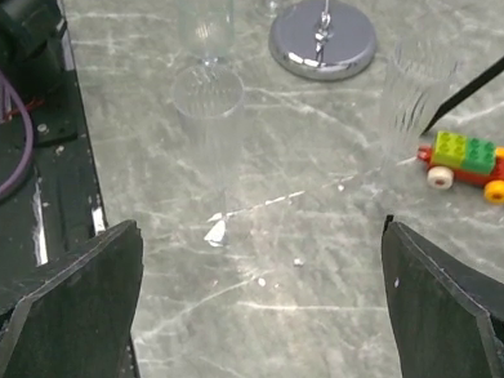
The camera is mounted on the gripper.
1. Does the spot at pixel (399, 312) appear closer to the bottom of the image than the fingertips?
Yes.
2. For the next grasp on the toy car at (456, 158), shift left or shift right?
Right.
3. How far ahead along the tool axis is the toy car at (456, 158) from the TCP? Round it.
0.28 metres.
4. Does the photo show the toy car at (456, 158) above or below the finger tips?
Above.
